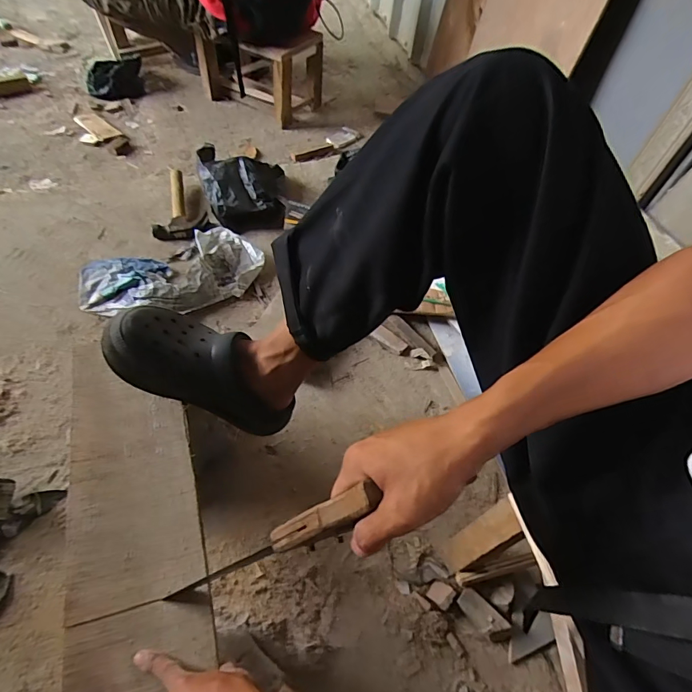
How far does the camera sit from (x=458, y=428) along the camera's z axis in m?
0.286

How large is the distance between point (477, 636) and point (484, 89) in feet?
2.130

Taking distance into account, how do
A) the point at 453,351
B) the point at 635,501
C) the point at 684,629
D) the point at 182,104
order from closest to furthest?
the point at 684,629
the point at 635,501
the point at 453,351
the point at 182,104

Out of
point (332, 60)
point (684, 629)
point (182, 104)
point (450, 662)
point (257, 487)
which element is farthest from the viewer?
point (332, 60)

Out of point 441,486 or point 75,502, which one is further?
point 75,502

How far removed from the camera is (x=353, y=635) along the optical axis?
58.1 cm

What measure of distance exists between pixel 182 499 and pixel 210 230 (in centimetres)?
61.3

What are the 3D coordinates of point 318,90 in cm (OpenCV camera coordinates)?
(-9.1, -83.8, 140.2)

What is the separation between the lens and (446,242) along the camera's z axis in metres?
0.378

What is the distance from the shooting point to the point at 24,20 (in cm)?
153.9

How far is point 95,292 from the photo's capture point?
84.7 cm

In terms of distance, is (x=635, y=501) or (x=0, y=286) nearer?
(x=635, y=501)

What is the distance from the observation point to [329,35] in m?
1.456

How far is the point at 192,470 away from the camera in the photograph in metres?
0.542

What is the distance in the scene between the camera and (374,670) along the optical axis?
0.559 m

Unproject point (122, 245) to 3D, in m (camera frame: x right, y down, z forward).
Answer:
(-0.501, -0.226, 0.959)

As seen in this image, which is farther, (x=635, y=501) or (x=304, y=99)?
(x=304, y=99)

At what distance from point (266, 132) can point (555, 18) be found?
0.794 meters

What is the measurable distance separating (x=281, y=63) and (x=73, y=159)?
62.0cm

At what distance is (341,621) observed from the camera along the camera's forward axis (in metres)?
0.590

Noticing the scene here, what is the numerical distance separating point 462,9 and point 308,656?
155.5cm

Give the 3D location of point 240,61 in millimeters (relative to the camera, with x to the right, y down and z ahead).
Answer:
(-345, -925, 1393)

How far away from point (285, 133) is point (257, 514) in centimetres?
112.7
